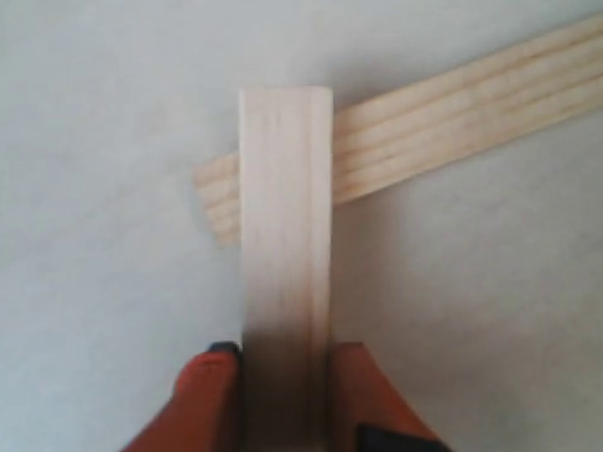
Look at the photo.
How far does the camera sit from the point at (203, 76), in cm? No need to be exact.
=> 14cm
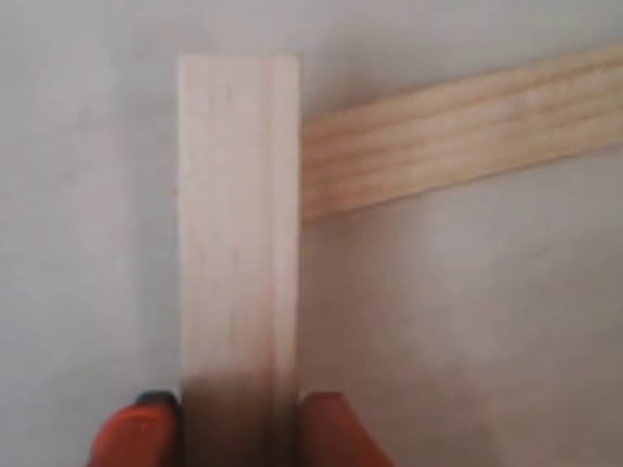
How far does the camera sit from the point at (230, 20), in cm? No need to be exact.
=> 14cm
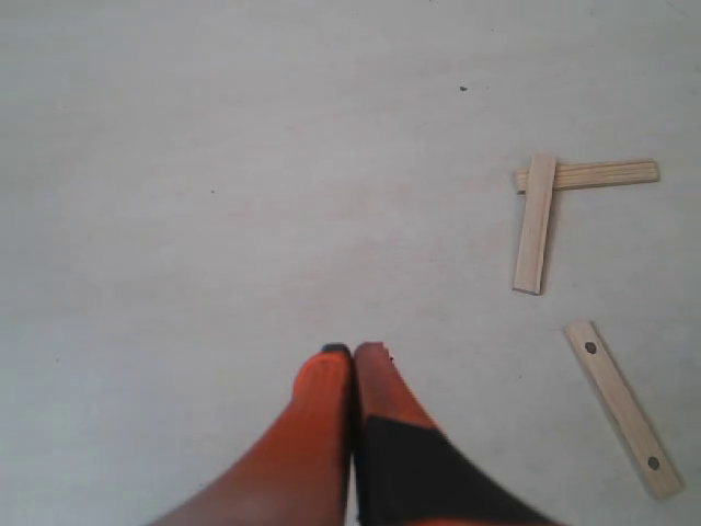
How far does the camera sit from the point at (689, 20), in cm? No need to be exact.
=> 50cm
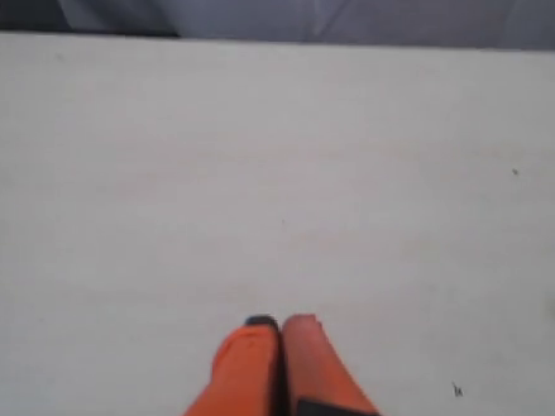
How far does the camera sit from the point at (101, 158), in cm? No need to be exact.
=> 55cm
